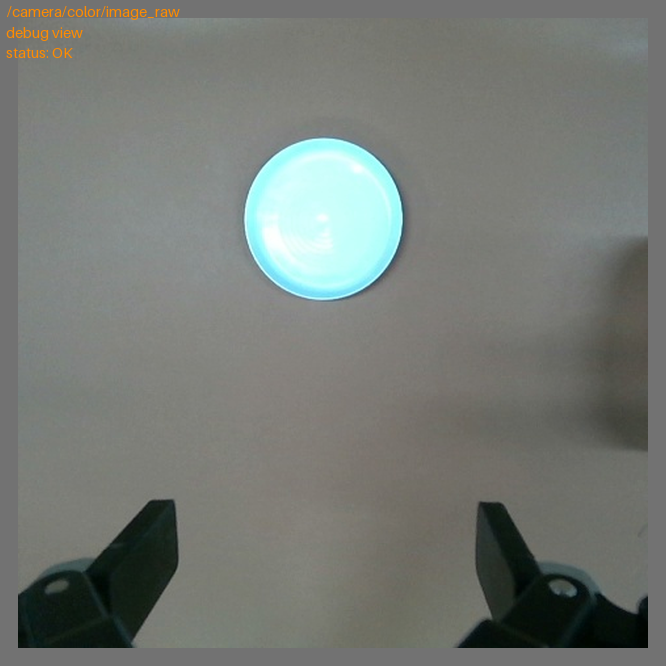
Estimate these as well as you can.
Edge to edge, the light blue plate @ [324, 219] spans 19 centimetres.
